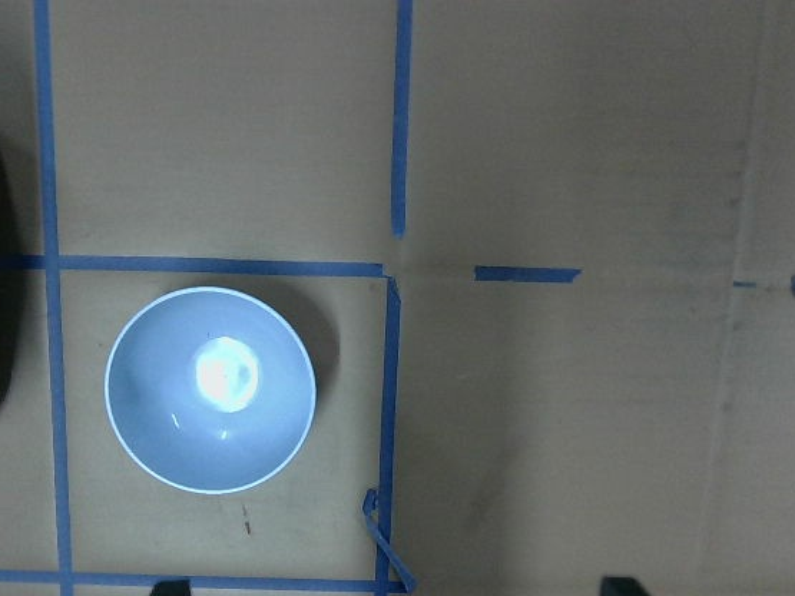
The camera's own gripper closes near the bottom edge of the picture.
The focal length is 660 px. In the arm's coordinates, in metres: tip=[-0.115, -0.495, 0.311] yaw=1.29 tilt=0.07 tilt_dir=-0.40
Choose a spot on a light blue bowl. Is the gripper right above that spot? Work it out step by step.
Light blue bowl: pixel (208, 373)
Where the gripper would land: (368, 348)
Gap right in the image ≈ -0.116 m
Gap up in the image ≈ -0.017 m
Image right, in the arm's axes = (cos(yaw), sin(yaw)) = (cos(1.29), sin(1.29)) = (0.277, 0.961)
Image up, in the arm's axes = (-sin(yaw), cos(yaw)) = (-0.961, 0.277)
Move = gap right × image right + gap up × image up = -0.116 × (0.277, 0.961) + (-0.017) × (-0.961, 0.277) = (-0.016, -0.116) m
Target = tip + move = (-0.115, -0.495) + (-0.016, -0.116) = (-0.131, -0.611) m
Length of the move = √((-0.016)² + (-0.116)²) = 0.117 m
Lined up (within 0.02 m)? 0.117 ≥ 0.02, so no
